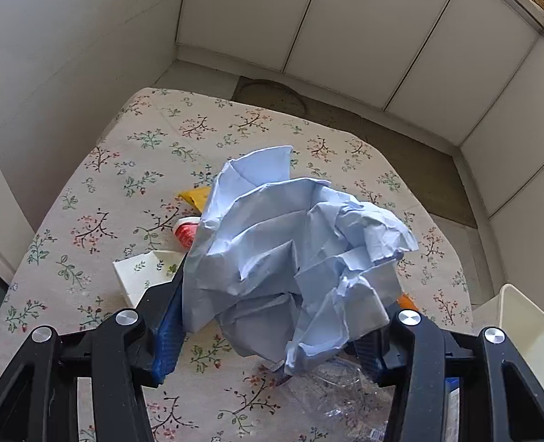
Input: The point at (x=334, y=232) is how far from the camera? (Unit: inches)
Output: It's roughly 4 inches from the lens.
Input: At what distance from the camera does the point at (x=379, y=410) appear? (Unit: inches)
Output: It's about 11 inches away.
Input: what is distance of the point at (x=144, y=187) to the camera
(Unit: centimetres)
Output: I'd estimate 35 centimetres.
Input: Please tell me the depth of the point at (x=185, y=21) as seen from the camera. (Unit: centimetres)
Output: It's 81 centimetres away.
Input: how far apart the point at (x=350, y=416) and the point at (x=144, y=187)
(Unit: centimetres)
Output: Roughly 35 centimetres in a straight line.
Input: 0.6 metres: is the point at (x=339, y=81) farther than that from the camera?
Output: yes
